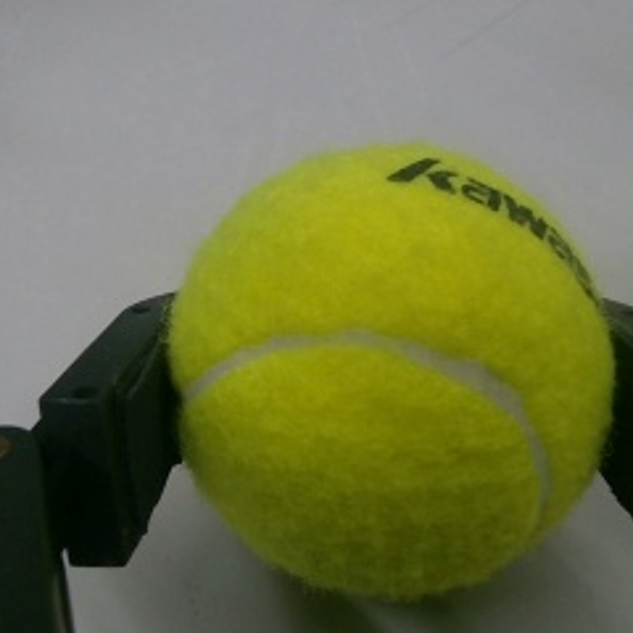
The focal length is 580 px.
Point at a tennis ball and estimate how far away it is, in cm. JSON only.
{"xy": [391, 349], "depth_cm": 5.2}
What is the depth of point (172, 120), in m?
0.187
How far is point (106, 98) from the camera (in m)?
0.195
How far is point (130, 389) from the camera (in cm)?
6.5
